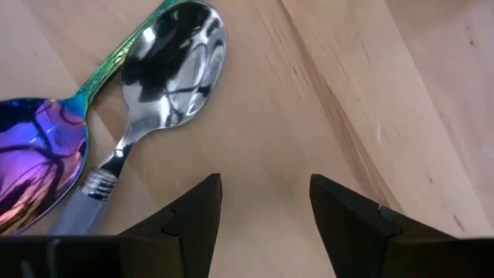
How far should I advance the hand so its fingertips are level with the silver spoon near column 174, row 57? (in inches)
About 0.5 inches, forward only.
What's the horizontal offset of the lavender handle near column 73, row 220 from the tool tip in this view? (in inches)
Close to 3.1 inches to the left.
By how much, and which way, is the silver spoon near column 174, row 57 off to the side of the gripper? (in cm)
4.0 centimetres to the left to line up with the silver spoon near column 174, row 57.
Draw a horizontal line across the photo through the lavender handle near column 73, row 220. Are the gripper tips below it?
No.
